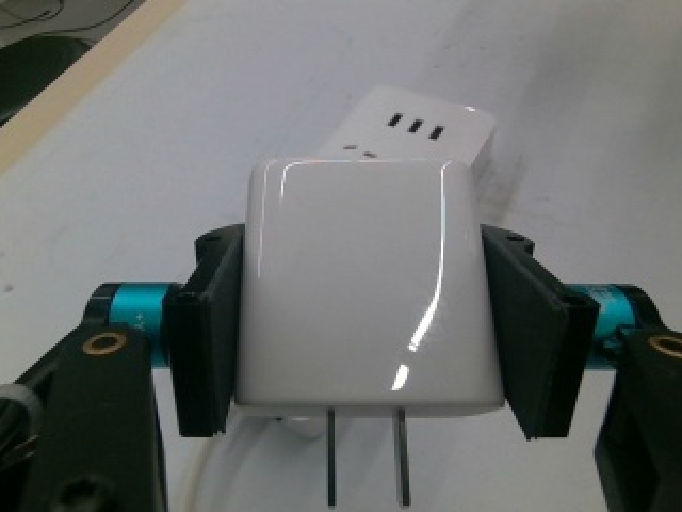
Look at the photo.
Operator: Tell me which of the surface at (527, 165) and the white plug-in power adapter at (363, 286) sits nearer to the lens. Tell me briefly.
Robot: The white plug-in power adapter at (363, 286), I think.
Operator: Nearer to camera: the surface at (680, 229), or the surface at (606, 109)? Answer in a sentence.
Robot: It looks like the surface at (680, 229) is nearer.
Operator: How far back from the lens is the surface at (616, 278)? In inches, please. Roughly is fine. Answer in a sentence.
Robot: It's roughly 10 inches from the lens.
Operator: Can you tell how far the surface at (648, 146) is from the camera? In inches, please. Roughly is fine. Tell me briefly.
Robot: Somewhere near 12 inches.
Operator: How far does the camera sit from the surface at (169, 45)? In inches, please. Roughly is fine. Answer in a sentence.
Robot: The camera is 17 inches from the surface at (169, 45).
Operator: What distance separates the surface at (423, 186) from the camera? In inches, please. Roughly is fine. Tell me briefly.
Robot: 4 inches, roughly.
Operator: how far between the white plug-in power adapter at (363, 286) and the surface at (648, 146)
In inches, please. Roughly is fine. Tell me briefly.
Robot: Roughly 12 inches in a straight line.
